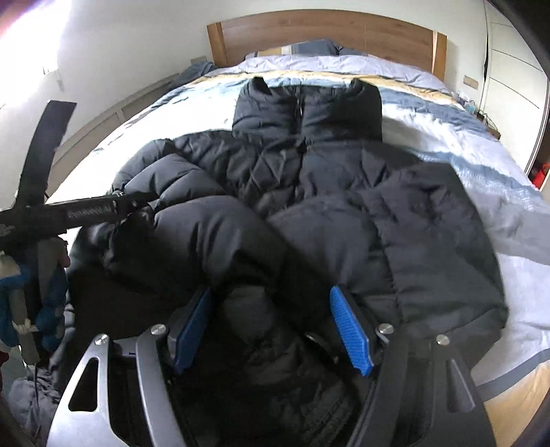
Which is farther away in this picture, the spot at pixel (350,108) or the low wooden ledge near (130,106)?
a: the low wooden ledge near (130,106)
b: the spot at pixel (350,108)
a
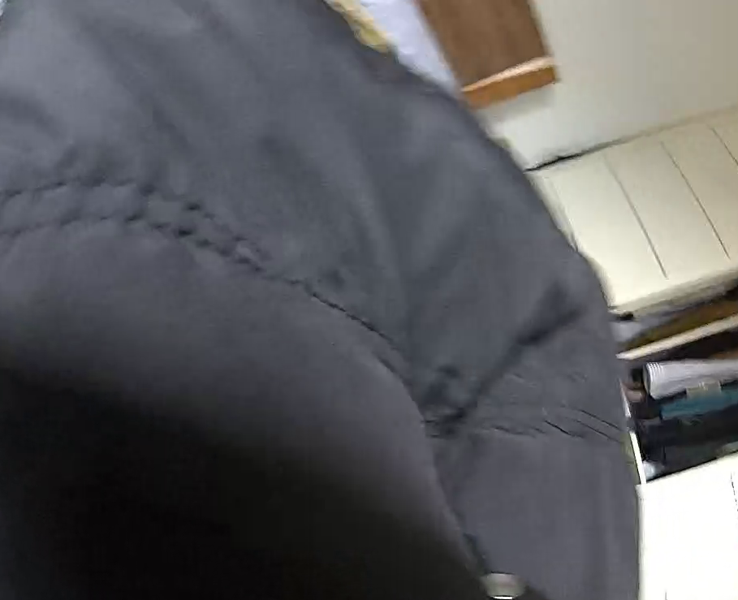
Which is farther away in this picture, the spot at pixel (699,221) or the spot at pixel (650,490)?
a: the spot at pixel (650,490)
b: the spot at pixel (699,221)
b
